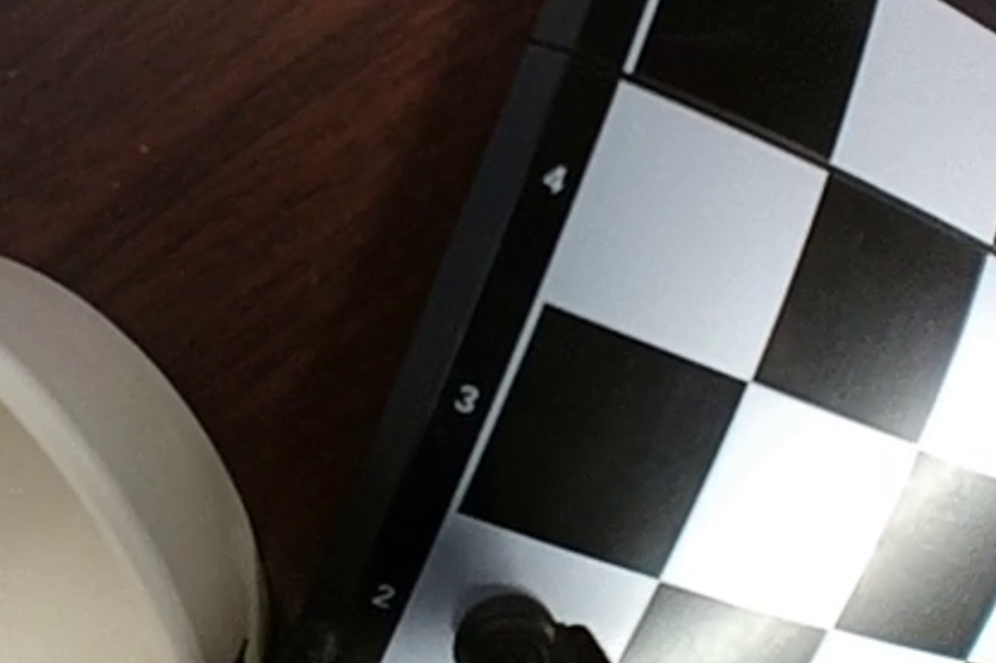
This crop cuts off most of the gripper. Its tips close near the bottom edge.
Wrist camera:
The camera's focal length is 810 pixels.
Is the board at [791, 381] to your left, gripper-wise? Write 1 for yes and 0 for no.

0

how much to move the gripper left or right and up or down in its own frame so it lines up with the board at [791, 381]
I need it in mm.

right by 49 mm and up by 25 mm

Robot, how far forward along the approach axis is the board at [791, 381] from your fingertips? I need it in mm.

26 mm

